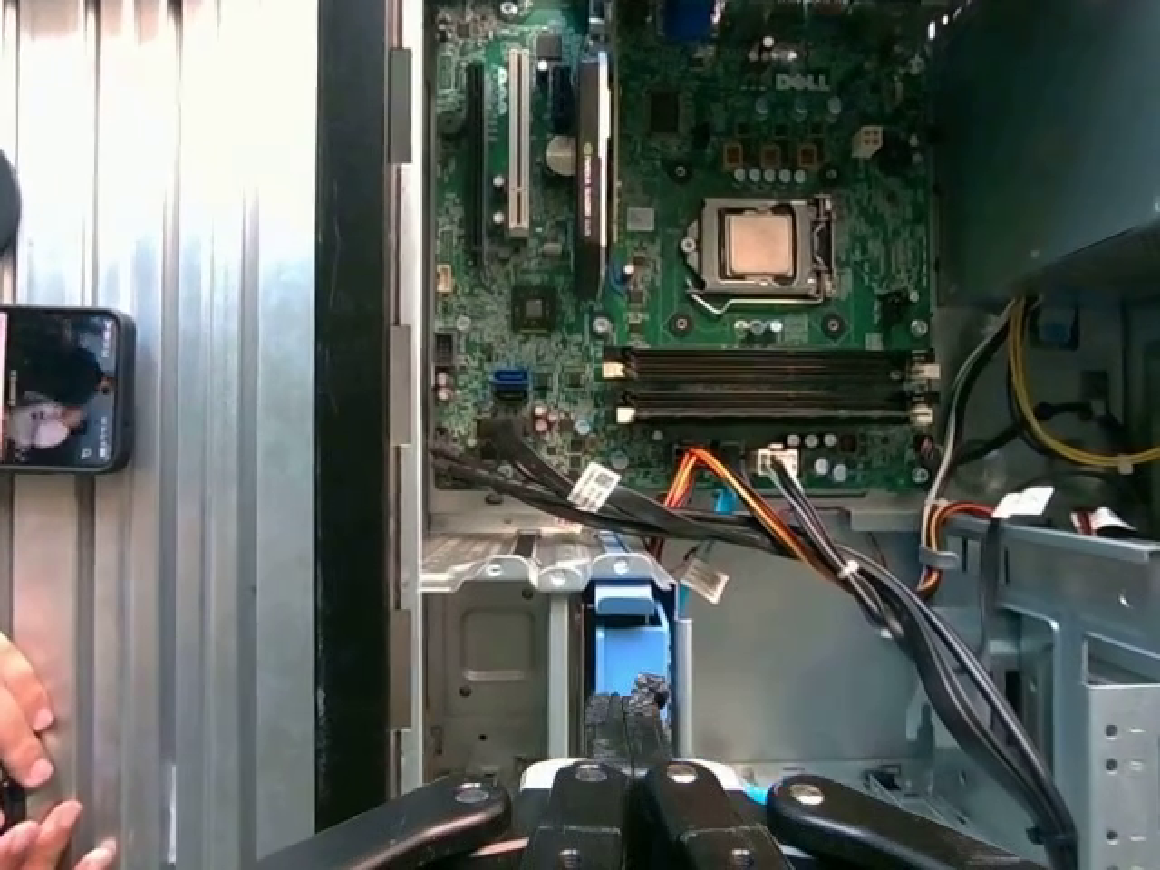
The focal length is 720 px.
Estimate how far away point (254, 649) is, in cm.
35.3
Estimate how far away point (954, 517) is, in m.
0.326
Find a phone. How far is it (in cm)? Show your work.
Position in the image: (66, 361)
Edge pixels: (67, 309), (67, 472)
Size in the image = 472 - 309 = 163 px
True size ≈ 7.8 cm
Distance from the camera = focal length * true size / size in the image = 720 * 7.8 / 163 = 34.5 cm
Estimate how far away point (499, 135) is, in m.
0.340
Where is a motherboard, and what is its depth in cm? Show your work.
Position in the image: (686, 185)
Edge pixels: (435, 246), (930, 246)
Size in the image = 930 - 435 = 495 px
True size ≈ 24.4 cm
Distance from the camera = focal length * true size / size in the image = 720 * 24.4 / 495 = 35.5 cm
